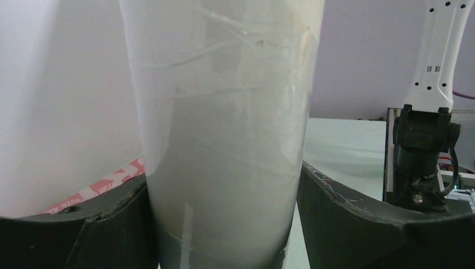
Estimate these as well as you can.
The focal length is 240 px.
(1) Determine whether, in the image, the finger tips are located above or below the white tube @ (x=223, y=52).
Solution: below
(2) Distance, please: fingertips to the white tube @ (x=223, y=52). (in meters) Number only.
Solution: 0.092
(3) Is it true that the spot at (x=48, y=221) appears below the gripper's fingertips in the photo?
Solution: yes
